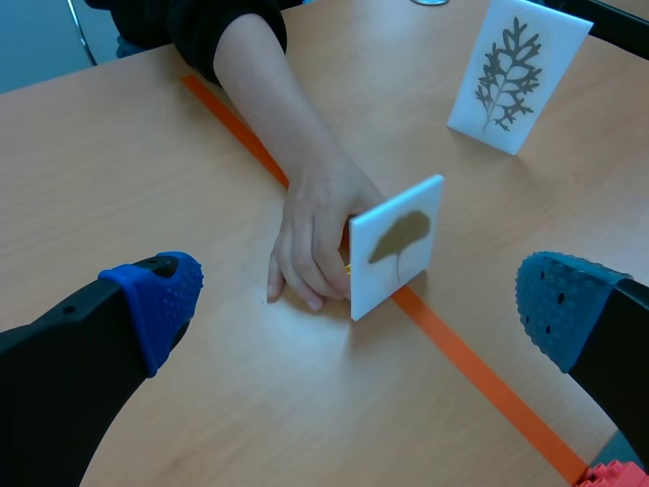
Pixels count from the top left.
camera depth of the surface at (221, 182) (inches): 16.7
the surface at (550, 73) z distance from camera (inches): 15.4
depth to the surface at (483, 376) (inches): 12.2
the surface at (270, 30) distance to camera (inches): 17.1
